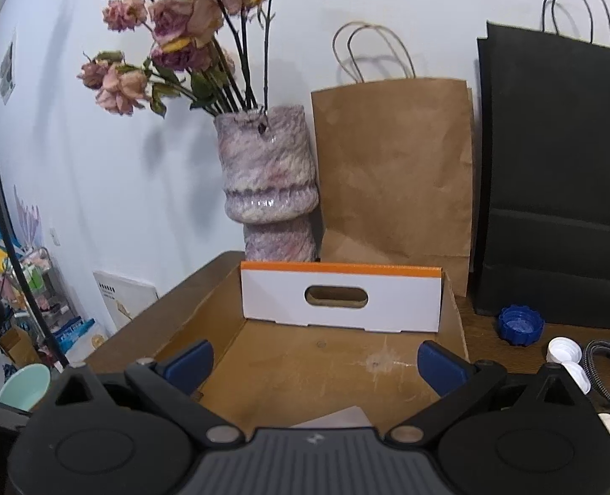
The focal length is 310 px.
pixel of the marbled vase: 270,192
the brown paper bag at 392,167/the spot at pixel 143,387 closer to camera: The spot at pixel 143,387
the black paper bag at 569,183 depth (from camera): 23.5 centimetres
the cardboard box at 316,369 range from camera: 28.7 centimetres
